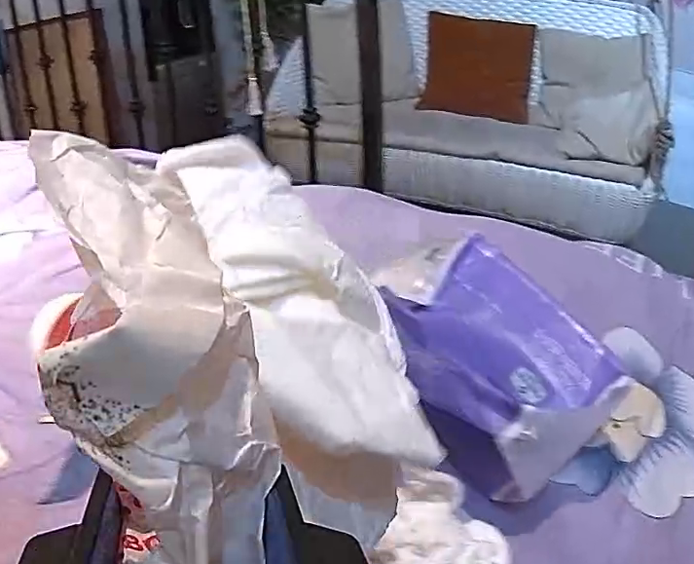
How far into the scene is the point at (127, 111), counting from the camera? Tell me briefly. Its depth is about 1.34 m.
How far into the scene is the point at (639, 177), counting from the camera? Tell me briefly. Its depth is about 1.25 m.
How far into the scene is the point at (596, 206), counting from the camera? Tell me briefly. Its depth is about 1.29 m.
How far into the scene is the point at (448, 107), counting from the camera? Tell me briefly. Its depth is about 1.81 m.
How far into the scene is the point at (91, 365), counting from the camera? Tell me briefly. Its depth is about 0.11 m.
